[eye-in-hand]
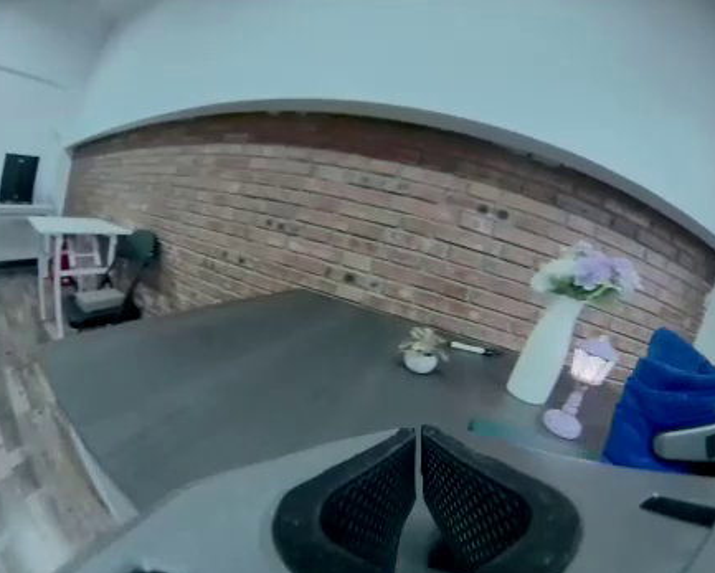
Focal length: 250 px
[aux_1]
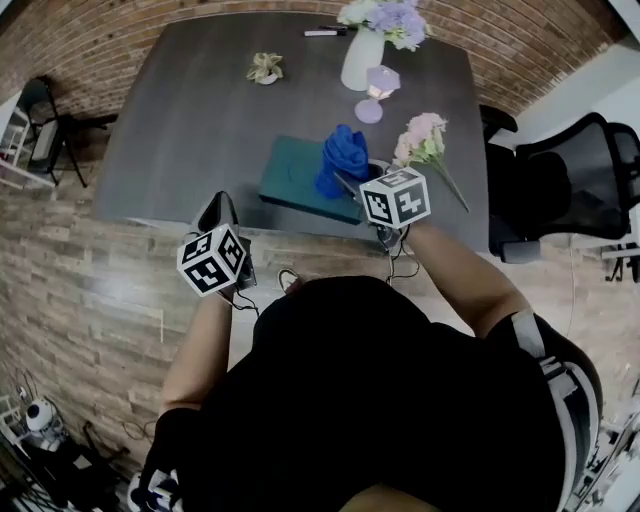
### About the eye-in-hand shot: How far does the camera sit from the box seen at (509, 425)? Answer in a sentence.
It's about 32.7 cm away.

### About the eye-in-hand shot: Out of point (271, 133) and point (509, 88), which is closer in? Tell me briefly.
Point (509, 88), I think.

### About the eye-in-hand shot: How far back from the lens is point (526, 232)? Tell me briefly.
Depth: 70.0 cm.

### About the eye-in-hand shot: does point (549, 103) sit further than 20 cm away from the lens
Yes

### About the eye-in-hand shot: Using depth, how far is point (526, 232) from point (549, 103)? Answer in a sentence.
They're about 42.0 cm apart.

